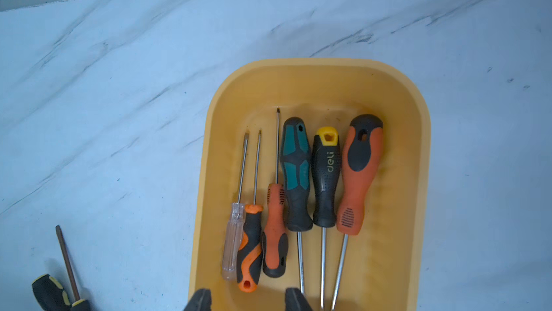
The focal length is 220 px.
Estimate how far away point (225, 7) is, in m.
0.258
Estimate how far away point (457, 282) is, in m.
0.197
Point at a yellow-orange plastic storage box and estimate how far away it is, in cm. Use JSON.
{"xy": [325, 90], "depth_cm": 20.0}
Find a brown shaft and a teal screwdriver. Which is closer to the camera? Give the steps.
Brown shaft: pixel (59, 232), depth ≈ 29.5 cm
Teal screwdriver: pixel (294, 151), depth ≈ 20.1 cm
Depths: 20.1 < 29.5
Closer: teal screwdriver
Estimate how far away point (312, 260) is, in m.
0.221
